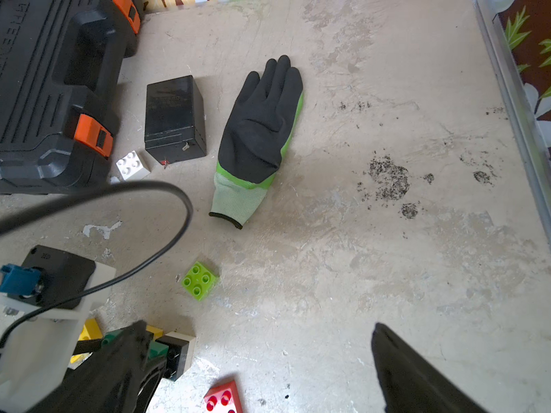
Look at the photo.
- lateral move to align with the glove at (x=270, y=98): Right 2.1 centimeters
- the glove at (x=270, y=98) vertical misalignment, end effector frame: Up 6.8 centimeters
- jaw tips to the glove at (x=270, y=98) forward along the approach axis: 29.6 centimeters
